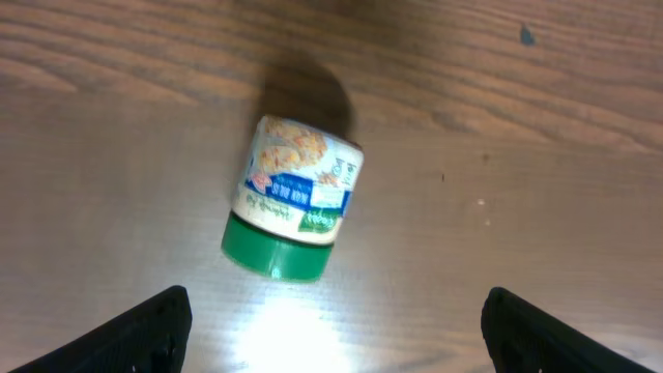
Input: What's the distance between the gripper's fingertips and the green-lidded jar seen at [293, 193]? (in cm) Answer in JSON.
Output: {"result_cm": 8.6}
